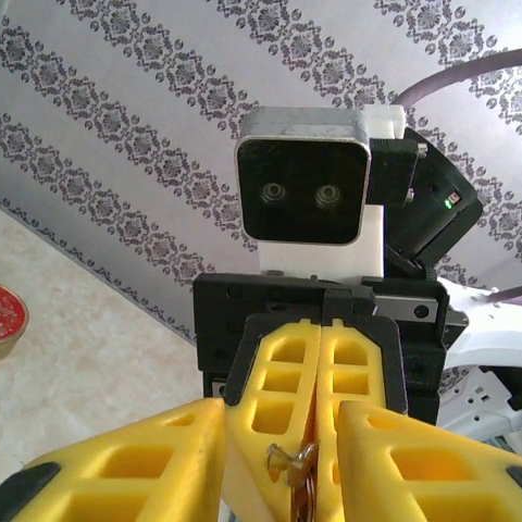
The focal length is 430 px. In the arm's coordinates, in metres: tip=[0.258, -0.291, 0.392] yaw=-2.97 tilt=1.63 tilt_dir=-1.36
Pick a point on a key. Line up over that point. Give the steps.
Key: at (294, 460)
Spot straight below the gripper: below the picture
Offset right in the picture ≈ 0.012 m
Offset up in the picture ≈ 0.005 m
Picture right, in the arm's axes = (cos(yaw), sin(yaw)) = (cos(-2.97), sin(-2.97)) = (-0.985, -0.171)
Picture up, in the arm's axes = (-sin(yaw), cos(yaw)) = (0.171, -0.985)
Move = offset right × picture right + offset up × picture up = 0.012 × (-0.985, -0.171) + 0.005 × (0.171, -0.985) = (-0.011, -0.007) m
Goal = tip + move = (0.258, -0.291) + (-0.011, -0.007) = (0.247, -0.298) m
Length of the move = √((-0.011)² + (-0.007)²) = 0.013 m
Lined up before moving (within 0.02 m)? 0.013 < 0.02, so yes
